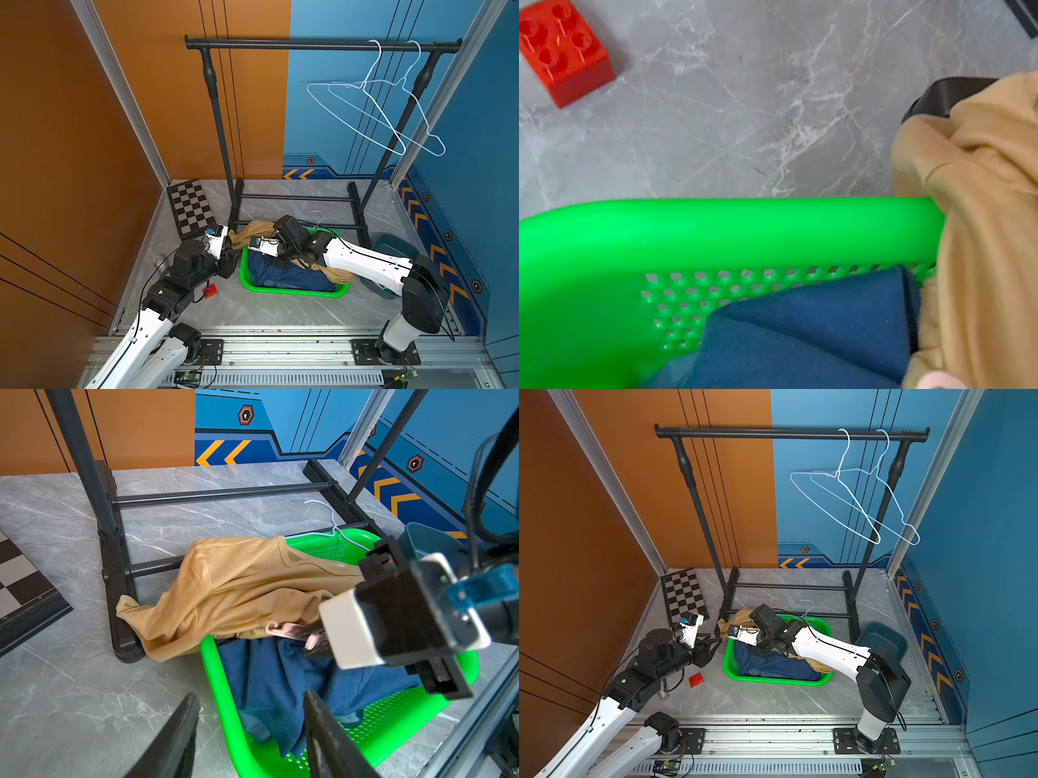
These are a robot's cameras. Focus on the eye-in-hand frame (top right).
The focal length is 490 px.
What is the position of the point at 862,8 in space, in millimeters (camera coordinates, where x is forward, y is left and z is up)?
(304, -52, 99)

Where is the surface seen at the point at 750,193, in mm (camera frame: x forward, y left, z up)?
(256, 13, -1)

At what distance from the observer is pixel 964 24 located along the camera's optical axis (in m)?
0.309

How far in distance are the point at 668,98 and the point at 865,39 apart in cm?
11.7

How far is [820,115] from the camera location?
10.87 inches

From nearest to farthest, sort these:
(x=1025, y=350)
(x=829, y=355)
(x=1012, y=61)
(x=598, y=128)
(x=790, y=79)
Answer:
(x=1025, y=350)
(x=829, y=355)
(x=598, y=128)
(x=790, y=79)
(x=1012, y=61)

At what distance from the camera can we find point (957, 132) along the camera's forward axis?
17.5 cm

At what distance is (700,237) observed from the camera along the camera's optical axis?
0.477 feet

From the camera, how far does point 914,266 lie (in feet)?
0.518

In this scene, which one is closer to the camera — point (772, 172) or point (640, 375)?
point (640, 375)

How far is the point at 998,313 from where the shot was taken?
0.379 ft

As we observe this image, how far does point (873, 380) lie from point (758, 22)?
0.215m

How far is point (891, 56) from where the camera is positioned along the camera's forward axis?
29.5 cm

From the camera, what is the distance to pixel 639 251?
0.144 m

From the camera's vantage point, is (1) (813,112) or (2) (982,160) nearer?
(2) (982,160)

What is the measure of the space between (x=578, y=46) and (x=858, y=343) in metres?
0.186

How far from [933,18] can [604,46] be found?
0.187 m

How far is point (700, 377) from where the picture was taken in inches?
5.40

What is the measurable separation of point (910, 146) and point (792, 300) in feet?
0.207

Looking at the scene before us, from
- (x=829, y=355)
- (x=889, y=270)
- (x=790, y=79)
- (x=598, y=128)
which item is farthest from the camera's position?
(x=790, y=79)

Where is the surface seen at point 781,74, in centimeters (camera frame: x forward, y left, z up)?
(28.3, -0.4, 5.9)

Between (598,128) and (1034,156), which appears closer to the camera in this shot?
(1034,156)

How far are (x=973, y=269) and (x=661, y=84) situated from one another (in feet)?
0.644
